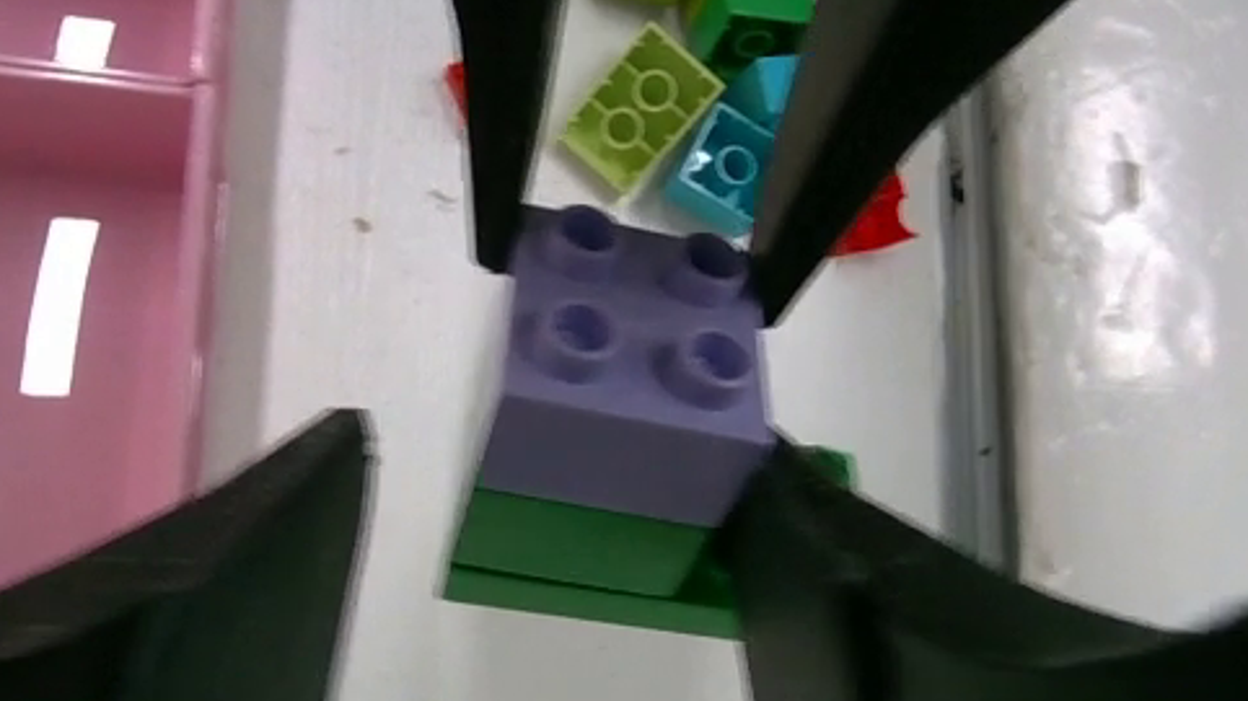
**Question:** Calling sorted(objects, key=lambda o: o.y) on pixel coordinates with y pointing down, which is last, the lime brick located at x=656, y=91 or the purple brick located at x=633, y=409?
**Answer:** The purple brick

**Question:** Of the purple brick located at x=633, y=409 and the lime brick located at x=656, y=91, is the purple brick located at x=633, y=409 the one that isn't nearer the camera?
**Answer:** No

